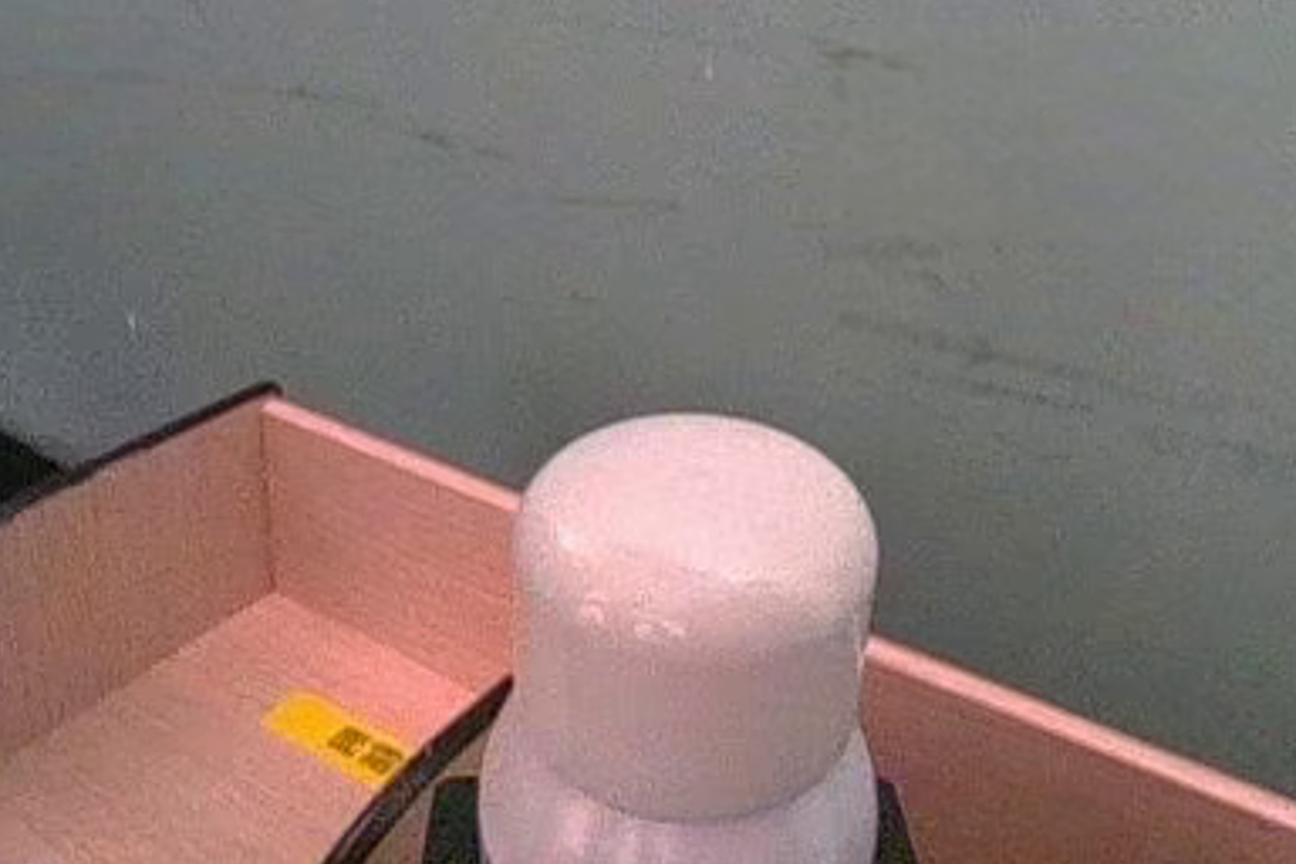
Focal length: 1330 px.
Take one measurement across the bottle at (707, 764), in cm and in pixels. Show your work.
Actual span ≈ 3.9 cm
Opposite edges: (483, 767), (871, 762)
Span in pixels = sqrt((871 - 483)^2 + (767 - 762)^2) = 388 px
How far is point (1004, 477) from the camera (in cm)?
30.2
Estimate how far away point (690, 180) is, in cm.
32.3
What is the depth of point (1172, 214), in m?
0.259
